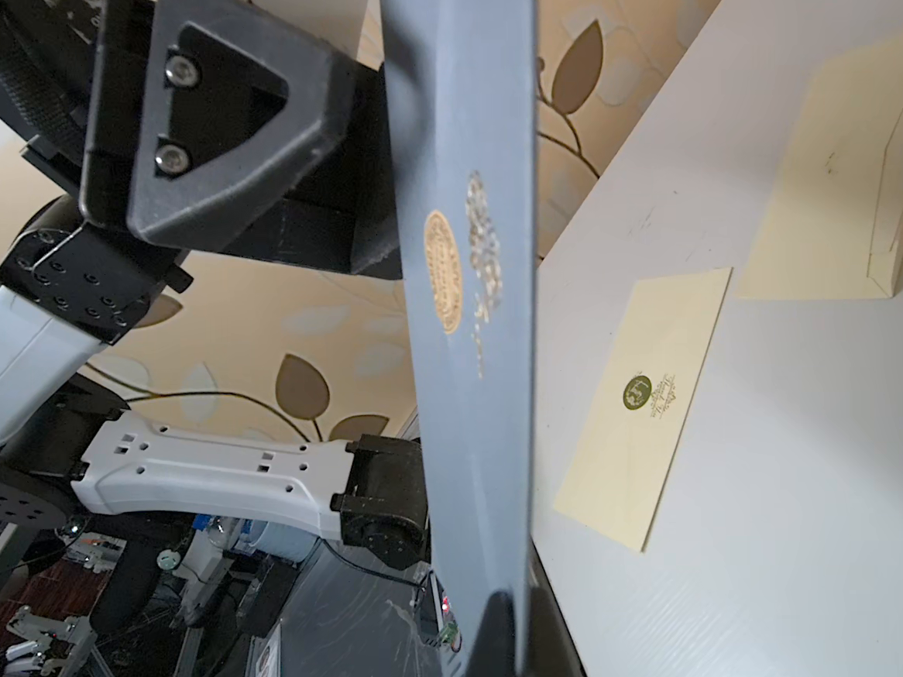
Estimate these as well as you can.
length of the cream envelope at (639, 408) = 21.6 centimetres
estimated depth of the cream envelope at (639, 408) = 43.2 centimetres
